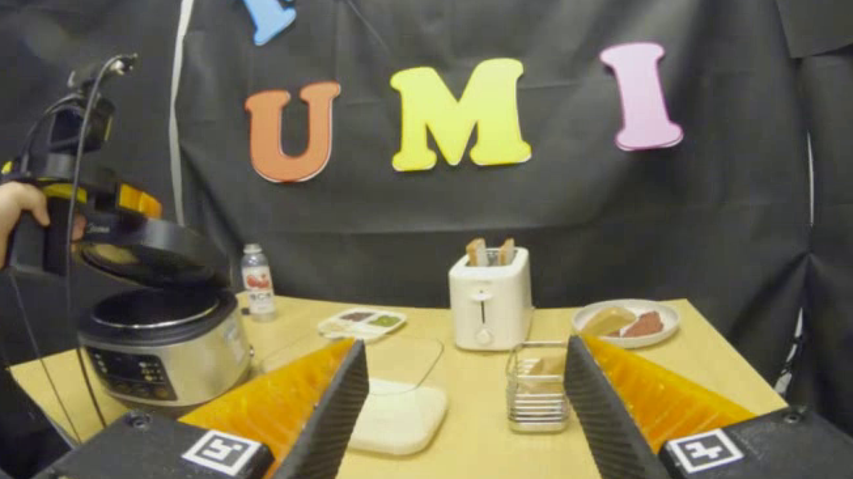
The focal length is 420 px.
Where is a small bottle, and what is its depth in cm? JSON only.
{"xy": [257, 280], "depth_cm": 82.2}
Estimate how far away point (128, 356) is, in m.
0.350
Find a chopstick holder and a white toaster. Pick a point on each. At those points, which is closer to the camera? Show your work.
Chopstick holder: pixel (539, 388), depth ≈ 42.2 cm
White toaster: pixel (491, 299), depth ≈ 67.0 cm
Compare the depths: 42.2 < 67.0
Closer to the camera: chopstick holder
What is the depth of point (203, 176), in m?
1.122
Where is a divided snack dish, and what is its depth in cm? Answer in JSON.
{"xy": [361, 322], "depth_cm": 82.2}
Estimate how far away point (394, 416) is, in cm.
43.1
